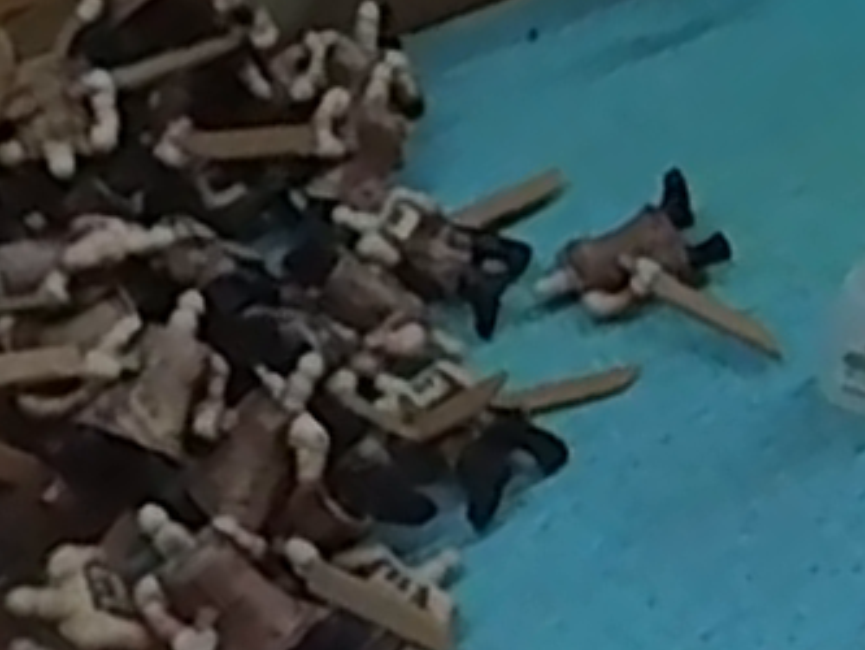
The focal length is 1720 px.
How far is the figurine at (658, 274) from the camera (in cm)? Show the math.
Opposite edges: (662, 181), (780, 356)
True size ≈ 6.7 cm
Size in pixels = sqrt((780 - 662)^2 + (356 - 181)^2) = 211 px
Depth = focal length * true size / size in pixels = 1720 * 6.7 / 211 = 54.6 cm
